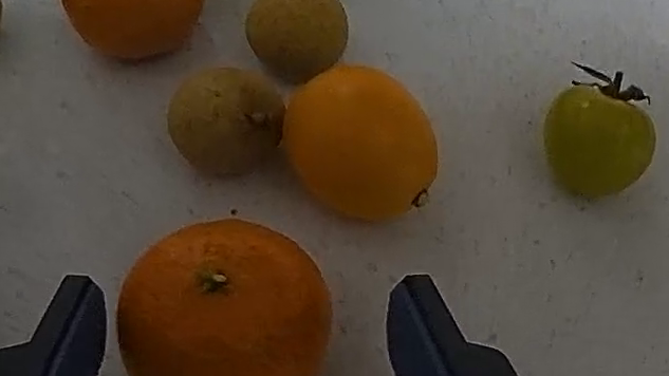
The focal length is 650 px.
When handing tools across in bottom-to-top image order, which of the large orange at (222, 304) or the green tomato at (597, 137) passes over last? the green tomato
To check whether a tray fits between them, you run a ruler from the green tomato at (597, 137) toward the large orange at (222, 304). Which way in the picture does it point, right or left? left
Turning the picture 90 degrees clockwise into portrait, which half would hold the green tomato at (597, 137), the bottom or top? bottom
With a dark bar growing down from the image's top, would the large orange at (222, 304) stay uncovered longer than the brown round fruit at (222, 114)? yes
